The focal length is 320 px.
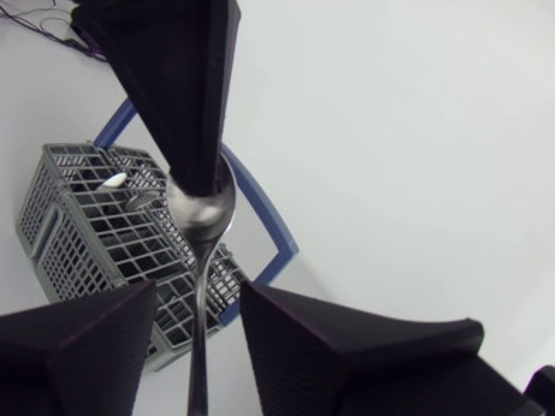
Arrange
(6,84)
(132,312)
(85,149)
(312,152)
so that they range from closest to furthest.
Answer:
(132,312) < (85,149) < (6,84) < (312,152)

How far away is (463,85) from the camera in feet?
2.050

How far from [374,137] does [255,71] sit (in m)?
0.356

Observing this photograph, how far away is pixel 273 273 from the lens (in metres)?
0.239

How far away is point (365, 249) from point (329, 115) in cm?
32.8

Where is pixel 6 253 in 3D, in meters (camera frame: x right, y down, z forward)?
(-0.273, 0.051, 0.241)

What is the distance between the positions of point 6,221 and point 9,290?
0.302 ft

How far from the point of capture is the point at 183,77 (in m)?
0.095

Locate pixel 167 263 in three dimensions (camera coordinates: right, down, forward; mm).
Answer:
(-91, 48, 256)

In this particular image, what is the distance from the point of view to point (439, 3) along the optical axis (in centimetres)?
61.1

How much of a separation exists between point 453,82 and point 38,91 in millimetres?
898

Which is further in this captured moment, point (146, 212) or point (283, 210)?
point (283, 210)

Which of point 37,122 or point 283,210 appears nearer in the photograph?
point 37,122

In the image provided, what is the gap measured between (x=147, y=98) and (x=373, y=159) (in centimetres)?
68.5

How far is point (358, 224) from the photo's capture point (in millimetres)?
747

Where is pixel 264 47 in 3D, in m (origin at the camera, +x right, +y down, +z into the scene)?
(-0.019, -0.429, 0.792)

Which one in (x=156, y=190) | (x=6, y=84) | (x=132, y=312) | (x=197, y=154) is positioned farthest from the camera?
(x=6, y=84)

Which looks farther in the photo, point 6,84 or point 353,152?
point 353,152

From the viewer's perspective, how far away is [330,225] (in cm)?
77.3

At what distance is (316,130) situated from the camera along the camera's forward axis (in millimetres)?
766

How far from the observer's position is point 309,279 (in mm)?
767

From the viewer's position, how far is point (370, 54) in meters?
0.697

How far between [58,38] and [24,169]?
0.648 meters
